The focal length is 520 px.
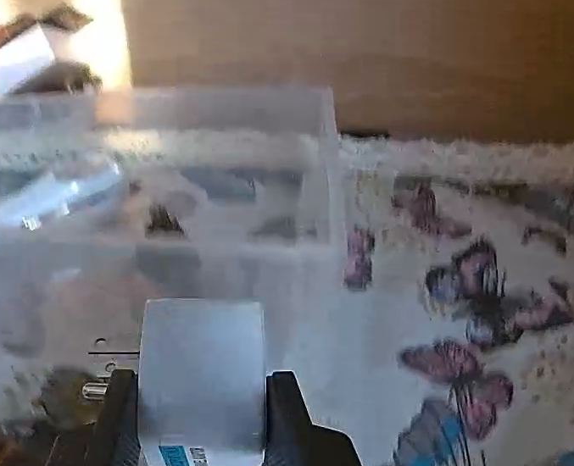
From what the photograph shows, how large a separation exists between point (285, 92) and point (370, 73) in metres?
0.148

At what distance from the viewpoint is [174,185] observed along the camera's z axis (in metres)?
0.343

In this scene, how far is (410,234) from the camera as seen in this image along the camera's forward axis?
30.2cm

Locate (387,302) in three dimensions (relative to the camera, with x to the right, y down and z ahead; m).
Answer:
(0.050, 0.033, 0.255)

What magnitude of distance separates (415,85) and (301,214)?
0.592 feet

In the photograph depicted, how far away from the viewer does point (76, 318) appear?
200 mm

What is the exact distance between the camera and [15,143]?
0.341m

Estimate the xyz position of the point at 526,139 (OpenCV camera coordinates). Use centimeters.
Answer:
(21.7, -8.4, 43.0)

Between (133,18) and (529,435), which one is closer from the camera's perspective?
(529,435)

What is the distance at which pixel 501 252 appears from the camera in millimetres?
288

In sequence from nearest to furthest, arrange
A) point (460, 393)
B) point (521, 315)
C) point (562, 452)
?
point (562, 452) → point (460, 393) → point (521, 315)

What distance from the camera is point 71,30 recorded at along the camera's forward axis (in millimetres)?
390

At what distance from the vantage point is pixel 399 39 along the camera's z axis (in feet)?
1.300

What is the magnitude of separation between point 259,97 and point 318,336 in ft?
0.523

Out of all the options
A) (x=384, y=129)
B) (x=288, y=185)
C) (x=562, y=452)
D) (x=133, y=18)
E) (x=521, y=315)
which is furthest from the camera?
(x=384, y=129)

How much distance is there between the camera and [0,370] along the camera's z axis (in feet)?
0.669

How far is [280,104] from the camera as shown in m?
0.299

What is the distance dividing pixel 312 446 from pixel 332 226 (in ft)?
0.325

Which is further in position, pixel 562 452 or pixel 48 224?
pixel 48 224

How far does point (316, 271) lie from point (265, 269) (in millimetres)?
17

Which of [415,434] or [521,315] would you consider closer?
[415,434]

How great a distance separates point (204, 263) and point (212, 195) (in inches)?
6.53

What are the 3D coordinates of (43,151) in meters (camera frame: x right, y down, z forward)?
(-0.175, -0.062, 0.349)
